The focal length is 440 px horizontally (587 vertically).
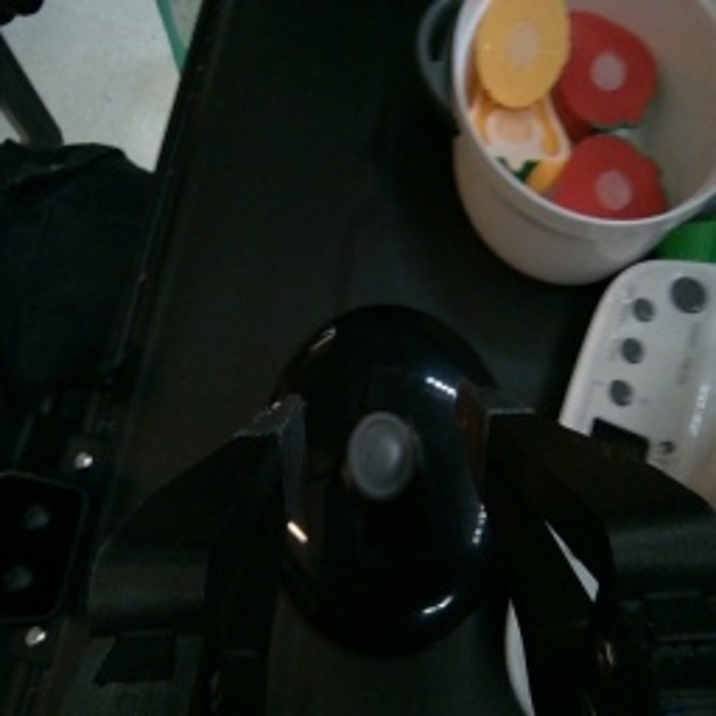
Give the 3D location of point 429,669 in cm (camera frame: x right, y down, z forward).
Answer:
(3.2, 10.8, 20.0)

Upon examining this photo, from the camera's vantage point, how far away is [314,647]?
205mm

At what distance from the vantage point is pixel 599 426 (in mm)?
199

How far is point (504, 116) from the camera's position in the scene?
0.229 meters

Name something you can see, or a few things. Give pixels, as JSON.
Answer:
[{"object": "pot lid", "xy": [392, 546]}, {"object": "white tray", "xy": [658, 337]}]

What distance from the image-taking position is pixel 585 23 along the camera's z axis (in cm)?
23.5

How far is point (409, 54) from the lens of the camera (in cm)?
29.3

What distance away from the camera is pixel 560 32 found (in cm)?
22.2

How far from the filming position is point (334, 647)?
8.01 inches

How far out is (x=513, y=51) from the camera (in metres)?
0.224
